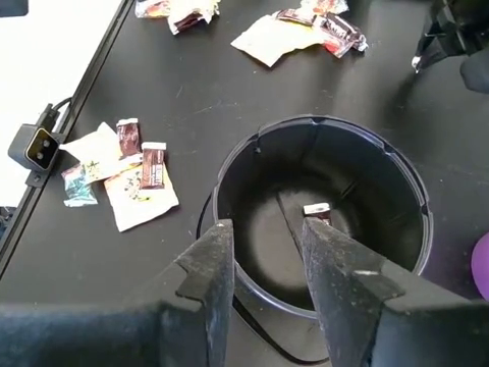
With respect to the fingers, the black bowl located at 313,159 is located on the right.
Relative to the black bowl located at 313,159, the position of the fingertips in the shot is lower.
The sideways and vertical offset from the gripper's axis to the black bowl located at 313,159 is 0.077 meters right and 0.051 meters down.
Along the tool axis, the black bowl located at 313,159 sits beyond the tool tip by 0.258 meters.
